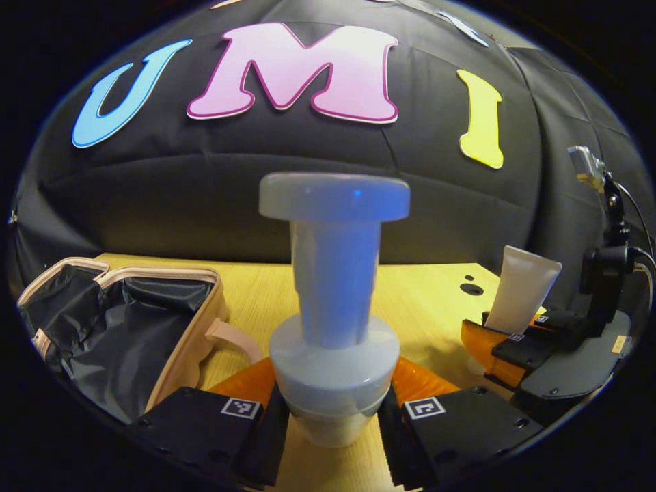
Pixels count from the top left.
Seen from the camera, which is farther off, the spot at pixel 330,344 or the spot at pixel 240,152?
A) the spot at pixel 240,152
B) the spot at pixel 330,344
A
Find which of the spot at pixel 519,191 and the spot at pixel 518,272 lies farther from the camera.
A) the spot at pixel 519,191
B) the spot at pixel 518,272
A
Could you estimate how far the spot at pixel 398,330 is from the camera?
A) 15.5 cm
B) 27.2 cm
B
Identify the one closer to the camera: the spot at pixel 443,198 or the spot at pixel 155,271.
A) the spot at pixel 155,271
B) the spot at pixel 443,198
A
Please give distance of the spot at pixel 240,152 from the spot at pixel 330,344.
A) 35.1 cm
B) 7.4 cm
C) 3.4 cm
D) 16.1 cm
A
